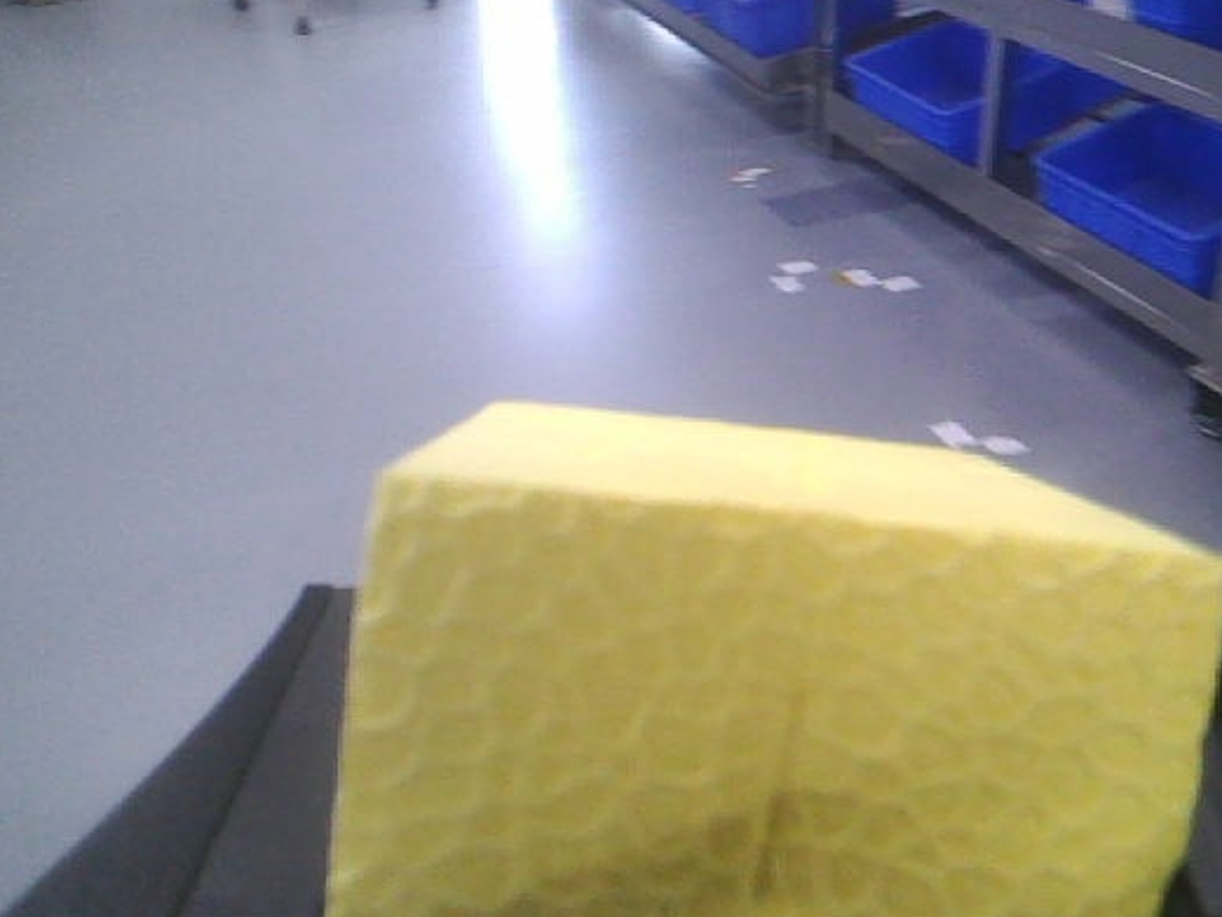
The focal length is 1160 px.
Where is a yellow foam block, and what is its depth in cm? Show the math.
Location: (772, 700)
Opposite edges: (350, 666), (1202, 745)
Apparent size = sqrt((1202 - 350)**2 + (745 - 666)**2) = 856 px
Real size ~ 5.7 cm
Distance from the camera = focal length * real size / apparent size = 1160 * 5.7 / 856 = 7.7 cm
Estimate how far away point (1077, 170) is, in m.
2.169
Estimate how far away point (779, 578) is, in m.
0.075
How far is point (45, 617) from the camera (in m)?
1.572
